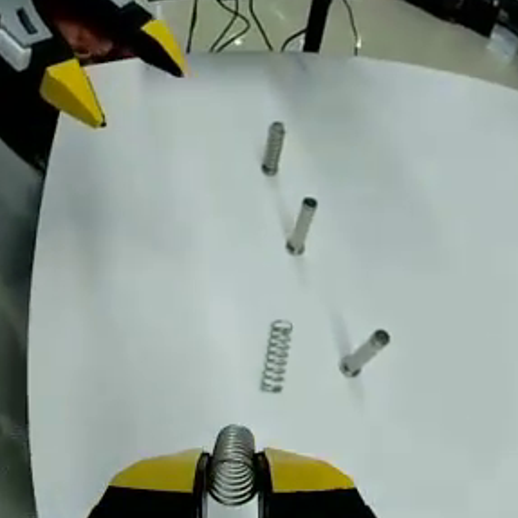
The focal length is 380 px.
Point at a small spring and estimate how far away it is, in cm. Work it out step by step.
Position in the image: (275, 365)
Edge pixels: (271, 393), (281, 319)
Size in pixels = sqrt((281 - 271)^2 + (393 - 319)^2) = 75 px
True size ≈ 5.6 cm
Depth = focal length * true size / size in pixels = 380 * 5.6 / 75 = 28.4 cm
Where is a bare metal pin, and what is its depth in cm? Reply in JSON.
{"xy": [351, 365], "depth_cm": 26.1}
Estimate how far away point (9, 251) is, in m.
0.315
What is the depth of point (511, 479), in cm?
22.2
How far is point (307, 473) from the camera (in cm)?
9.1
